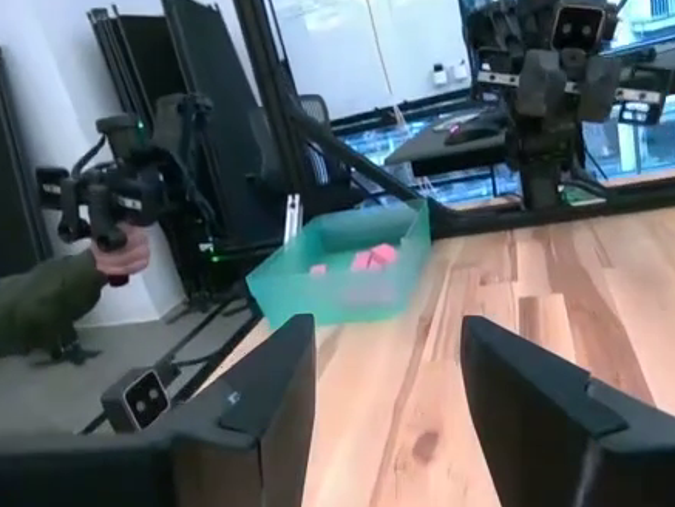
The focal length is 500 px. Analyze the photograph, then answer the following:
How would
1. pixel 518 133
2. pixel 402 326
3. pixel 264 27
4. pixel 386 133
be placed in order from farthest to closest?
pixel 386 133
pixel 264 27
pixel 518 133
pixel 402 326

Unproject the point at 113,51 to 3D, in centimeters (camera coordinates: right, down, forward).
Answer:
(-126.6, -114.2, 285.6)

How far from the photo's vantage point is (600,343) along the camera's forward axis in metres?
0.41

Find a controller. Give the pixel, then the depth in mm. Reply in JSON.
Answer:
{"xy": [108, 200], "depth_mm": 571}

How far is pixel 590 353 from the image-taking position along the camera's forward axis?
40.3cm

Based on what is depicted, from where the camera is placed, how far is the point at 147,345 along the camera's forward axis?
304.0 cm

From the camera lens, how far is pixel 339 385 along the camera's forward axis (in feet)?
1.50

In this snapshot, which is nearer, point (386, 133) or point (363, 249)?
point (363, 249)

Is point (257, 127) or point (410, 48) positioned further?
point (410, 48)

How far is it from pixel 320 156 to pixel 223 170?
2.03m

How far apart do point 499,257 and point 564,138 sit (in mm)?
188

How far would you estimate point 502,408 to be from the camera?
84mm

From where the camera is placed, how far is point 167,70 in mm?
2927

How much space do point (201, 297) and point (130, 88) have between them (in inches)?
57.92

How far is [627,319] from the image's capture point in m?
0.43

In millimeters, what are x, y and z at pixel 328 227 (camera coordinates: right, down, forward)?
(-13, -40, 798)

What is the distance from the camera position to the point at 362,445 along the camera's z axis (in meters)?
0.37
